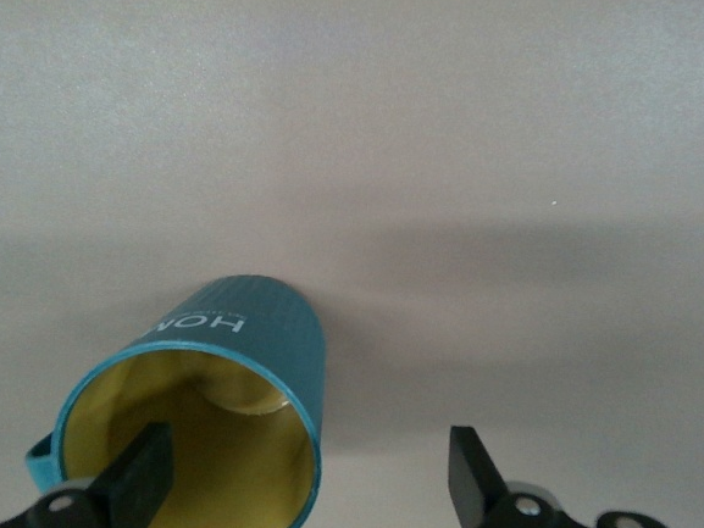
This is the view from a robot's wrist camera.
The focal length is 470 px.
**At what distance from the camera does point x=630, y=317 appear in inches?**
9.4

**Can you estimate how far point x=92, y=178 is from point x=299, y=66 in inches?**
4.4

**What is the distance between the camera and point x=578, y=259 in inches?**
9.1

